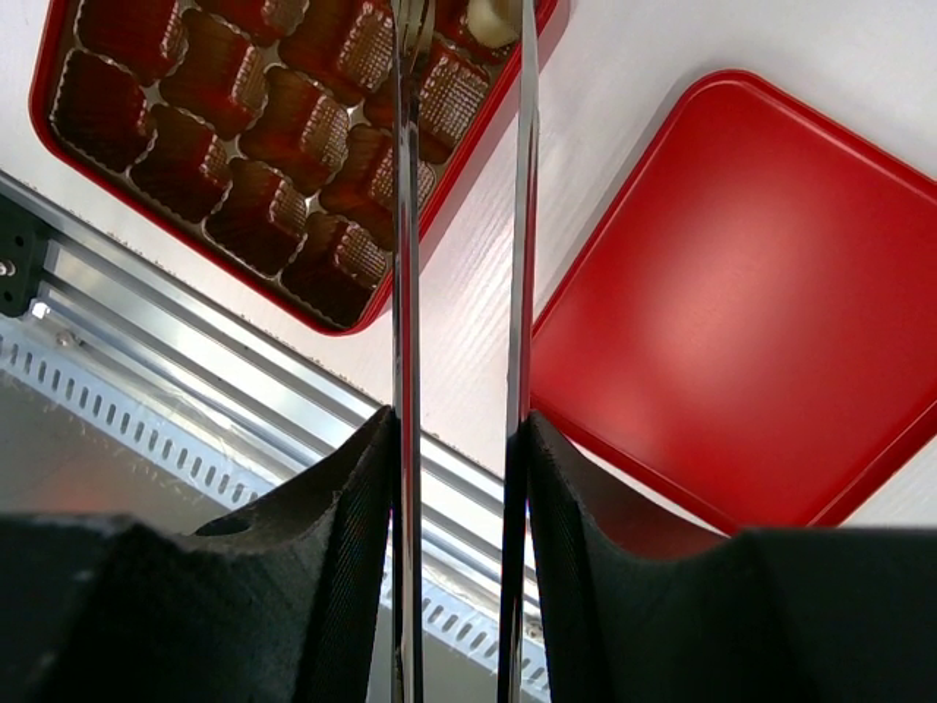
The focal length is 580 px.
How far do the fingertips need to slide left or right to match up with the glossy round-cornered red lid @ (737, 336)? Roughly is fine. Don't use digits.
Right: five inches
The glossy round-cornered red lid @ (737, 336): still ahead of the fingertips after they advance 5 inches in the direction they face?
Nope
